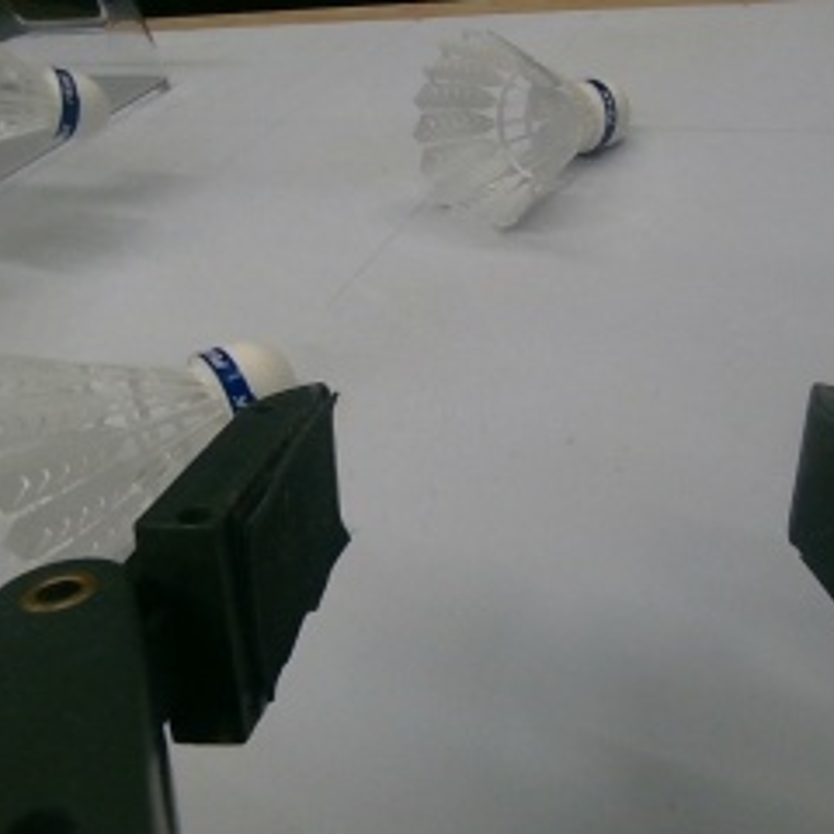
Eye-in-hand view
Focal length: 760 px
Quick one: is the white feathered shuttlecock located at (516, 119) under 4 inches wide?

Yes.

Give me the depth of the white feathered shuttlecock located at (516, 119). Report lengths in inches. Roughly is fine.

10 inches.

